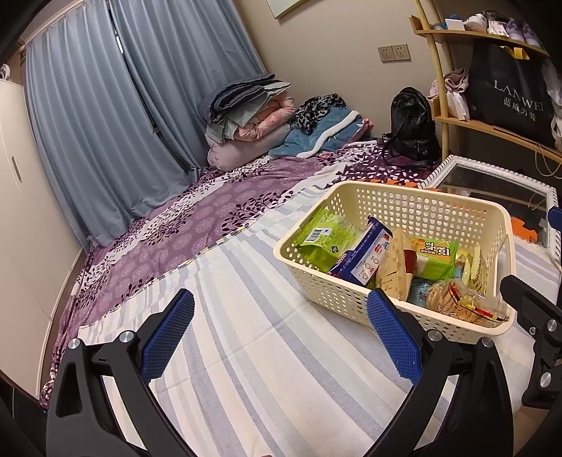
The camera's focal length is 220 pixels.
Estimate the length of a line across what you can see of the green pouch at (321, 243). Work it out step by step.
Actual size ≈ 8.0 cm
Endpoints: (308, 260), (343, 216)
Size in pixels = √((343 − 308)² + (260 − 216)²) = 56 px
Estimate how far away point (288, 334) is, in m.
0.282
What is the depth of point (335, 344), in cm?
24.3
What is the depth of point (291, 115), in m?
1.254
